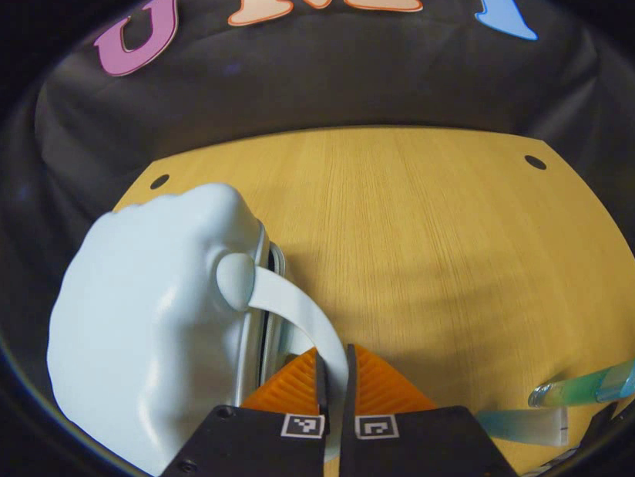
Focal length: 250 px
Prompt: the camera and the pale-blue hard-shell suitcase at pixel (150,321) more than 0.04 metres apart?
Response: Yes.

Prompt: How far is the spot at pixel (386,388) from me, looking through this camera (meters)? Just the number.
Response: 0.088

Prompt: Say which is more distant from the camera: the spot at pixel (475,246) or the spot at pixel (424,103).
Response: spot at pixel (424,103)

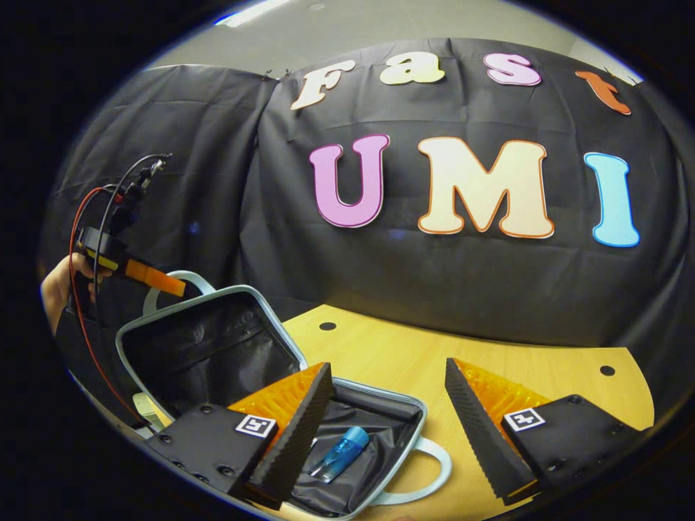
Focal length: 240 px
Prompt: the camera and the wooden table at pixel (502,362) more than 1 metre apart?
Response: No.

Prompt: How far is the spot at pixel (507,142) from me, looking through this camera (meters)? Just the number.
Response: 0.467

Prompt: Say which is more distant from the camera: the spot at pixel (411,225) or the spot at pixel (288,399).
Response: spot at pixel (411,225)

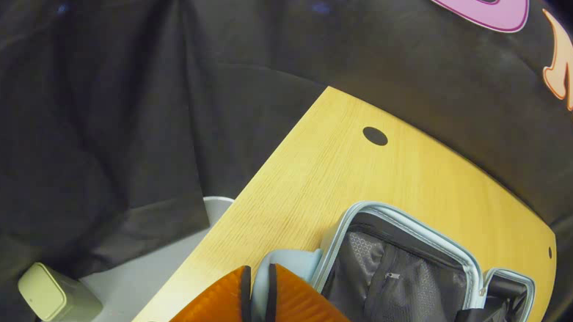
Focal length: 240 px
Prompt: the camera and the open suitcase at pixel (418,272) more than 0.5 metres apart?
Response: No.

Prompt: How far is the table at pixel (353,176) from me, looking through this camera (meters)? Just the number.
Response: 0.331

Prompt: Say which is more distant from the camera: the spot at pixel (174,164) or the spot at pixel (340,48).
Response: spot at pixel (174,164)

